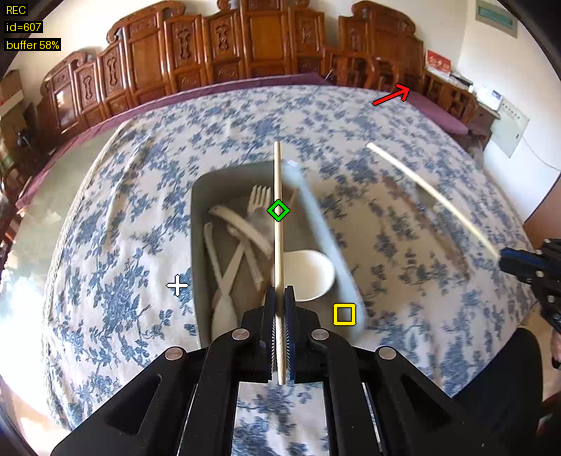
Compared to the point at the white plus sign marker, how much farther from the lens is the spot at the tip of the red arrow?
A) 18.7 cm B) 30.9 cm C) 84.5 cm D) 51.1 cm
C)
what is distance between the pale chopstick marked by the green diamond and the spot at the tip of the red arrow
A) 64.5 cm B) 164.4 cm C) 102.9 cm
B)
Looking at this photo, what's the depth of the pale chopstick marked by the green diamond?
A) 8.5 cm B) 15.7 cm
B)
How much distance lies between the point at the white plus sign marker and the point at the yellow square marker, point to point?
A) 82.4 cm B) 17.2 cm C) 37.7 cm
B)
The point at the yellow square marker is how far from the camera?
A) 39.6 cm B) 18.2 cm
B)
